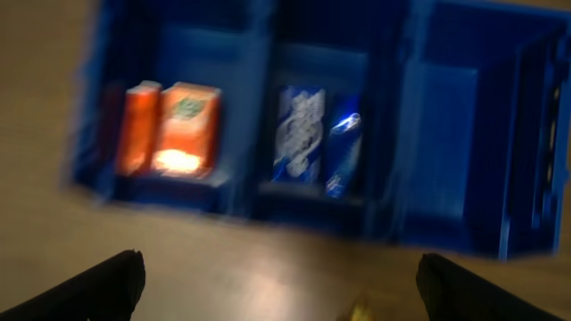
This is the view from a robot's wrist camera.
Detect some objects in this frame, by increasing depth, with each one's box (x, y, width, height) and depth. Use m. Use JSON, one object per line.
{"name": "orange snack packet", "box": [116, 81, 45, 95], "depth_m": 0.207}
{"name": "orange snack packet", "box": [153, 83, 68, 94], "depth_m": 0.217}
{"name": "blue snack packet", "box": [325, 95, 37, 103], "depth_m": 0.229}
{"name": "blue snack packet", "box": [273, 86, 52, 98], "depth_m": 0.231}
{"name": "blue plastic bin", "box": [71, 0, 500, 258], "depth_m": 0.261}

